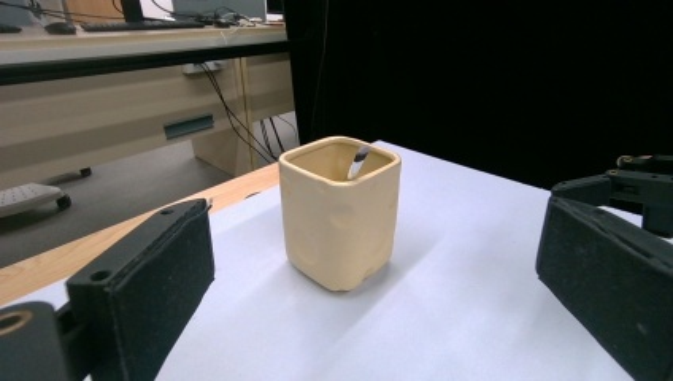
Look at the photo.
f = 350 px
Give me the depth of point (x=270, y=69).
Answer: roughly 162.4cm
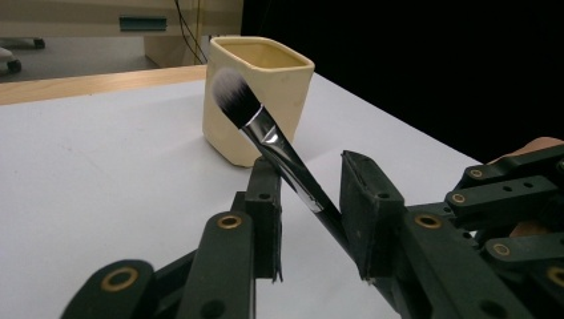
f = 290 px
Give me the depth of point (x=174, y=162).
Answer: roughly 28.4cm
